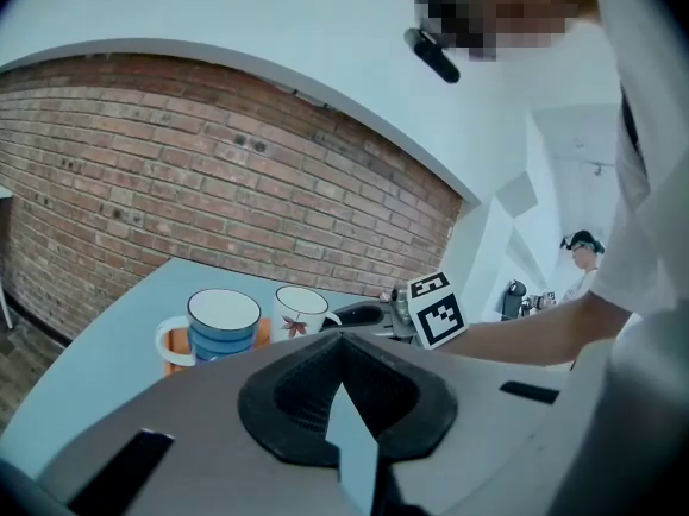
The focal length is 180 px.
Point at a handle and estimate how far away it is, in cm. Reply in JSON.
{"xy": [188, 359], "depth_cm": 14.5}
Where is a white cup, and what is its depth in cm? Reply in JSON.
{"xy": [287, 323], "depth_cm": 21.1}
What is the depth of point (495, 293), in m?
1.47
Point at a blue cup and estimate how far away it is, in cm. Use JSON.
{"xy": [220, 321], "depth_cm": 14.3}
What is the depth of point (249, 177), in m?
0.53
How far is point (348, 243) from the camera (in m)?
0.72
